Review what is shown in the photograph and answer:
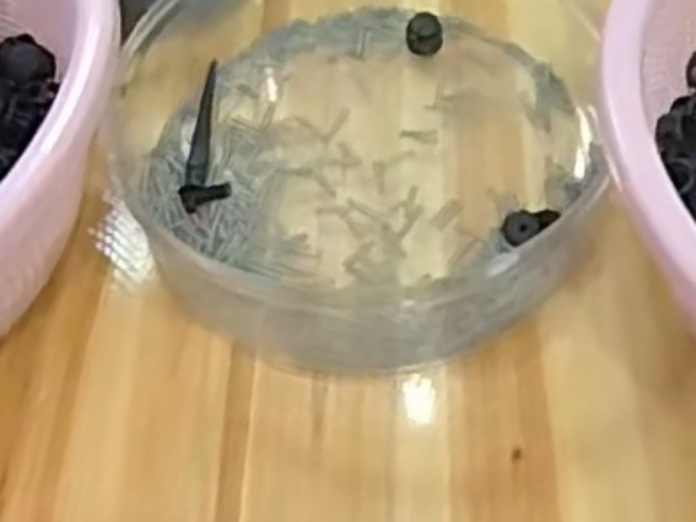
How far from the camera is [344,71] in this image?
48.3cm

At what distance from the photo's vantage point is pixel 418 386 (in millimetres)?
392

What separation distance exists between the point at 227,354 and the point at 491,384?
3.93 inches

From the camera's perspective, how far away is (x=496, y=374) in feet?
1.29

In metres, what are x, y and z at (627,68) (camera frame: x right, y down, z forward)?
(0.092, -0.063, 0.339)

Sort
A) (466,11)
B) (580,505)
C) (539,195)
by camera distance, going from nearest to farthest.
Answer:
(580,505), (539,195), (466,11)

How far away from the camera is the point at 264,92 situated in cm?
47.7

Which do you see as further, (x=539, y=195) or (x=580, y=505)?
(x=539, y=195)

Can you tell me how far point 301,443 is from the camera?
0.39 m

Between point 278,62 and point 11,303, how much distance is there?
17.6 cm

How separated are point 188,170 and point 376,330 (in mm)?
109

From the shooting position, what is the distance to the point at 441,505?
368mm

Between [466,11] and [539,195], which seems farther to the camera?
[466,11]

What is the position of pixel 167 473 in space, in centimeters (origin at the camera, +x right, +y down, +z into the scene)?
(-6.2, 7.3, 38.6)

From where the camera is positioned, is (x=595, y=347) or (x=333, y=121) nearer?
(x=595, y=347)

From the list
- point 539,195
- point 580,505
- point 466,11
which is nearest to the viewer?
point 580,505

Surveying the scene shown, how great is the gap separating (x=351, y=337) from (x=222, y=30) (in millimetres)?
186

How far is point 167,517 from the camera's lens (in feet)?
1.23

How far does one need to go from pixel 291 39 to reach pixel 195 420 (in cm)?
19.4

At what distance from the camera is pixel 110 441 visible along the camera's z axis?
0.39m

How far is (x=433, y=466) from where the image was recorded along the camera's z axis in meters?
0.38

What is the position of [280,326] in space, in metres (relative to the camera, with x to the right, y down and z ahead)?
(-0.025, 0.024, 0.411)

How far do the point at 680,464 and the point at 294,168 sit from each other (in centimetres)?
19.3
